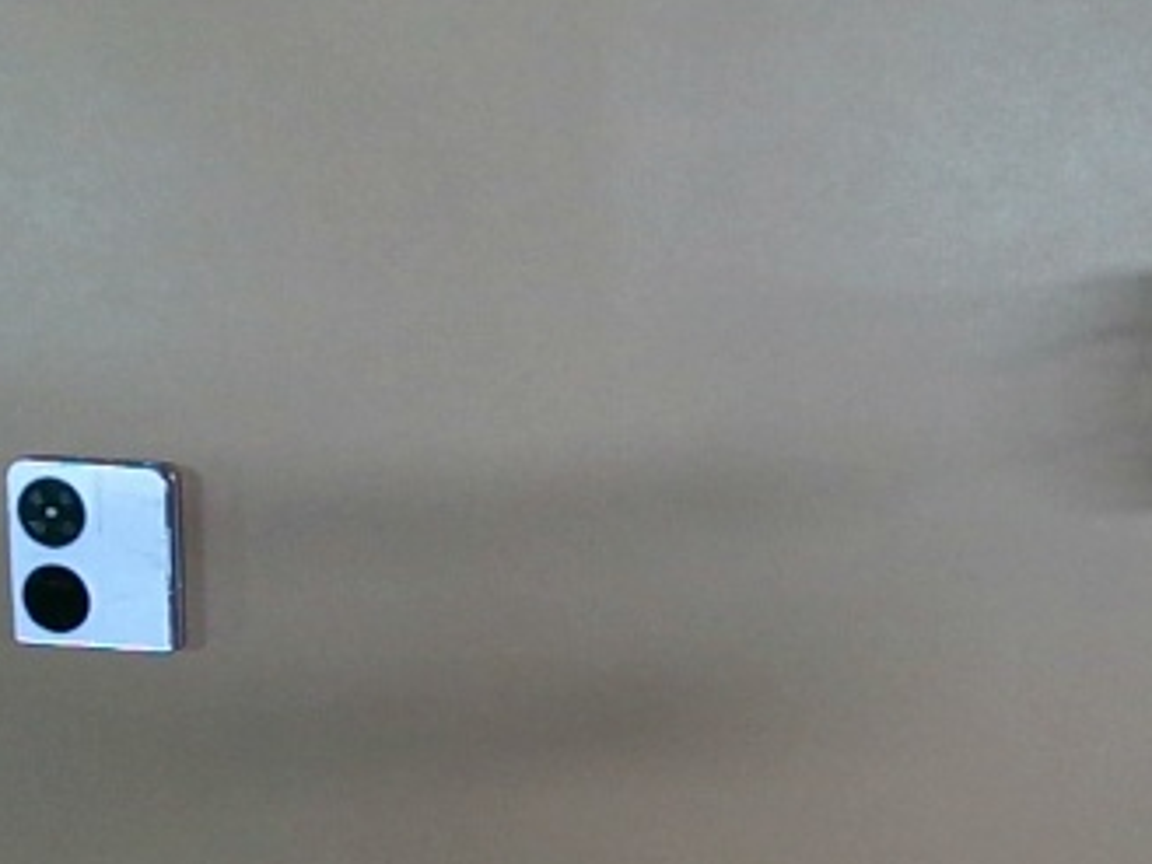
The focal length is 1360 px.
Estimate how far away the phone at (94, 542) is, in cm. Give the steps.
Real span ≈ 8.6 cm
Endpoints: (94, 459), (94, 648)
Span in the image = 648 - 459 = 189 px
Distance from the camera = focal length * real span / span in the image = 1360 * 8.6 / 189 = 61.9 cm
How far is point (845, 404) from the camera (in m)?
0.59
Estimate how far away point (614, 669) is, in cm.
62.2
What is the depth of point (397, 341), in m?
0.60
